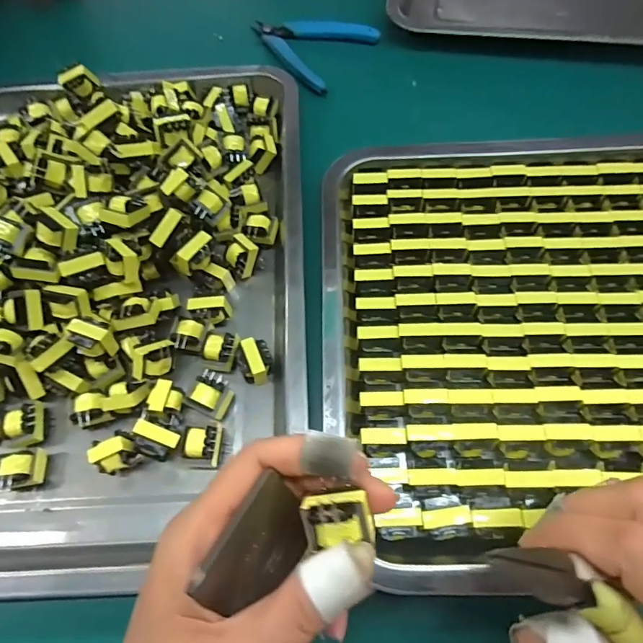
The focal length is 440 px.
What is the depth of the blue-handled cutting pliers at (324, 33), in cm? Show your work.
Opposite edges: (254, 31), (380, 31)
Actual size across the view: about 11.4 cm
Size in the image = 380 - 254 = 126 px
Distance = focal length * actual size / size in the image = 440 * 11.4 / 126 = 39.8 cm
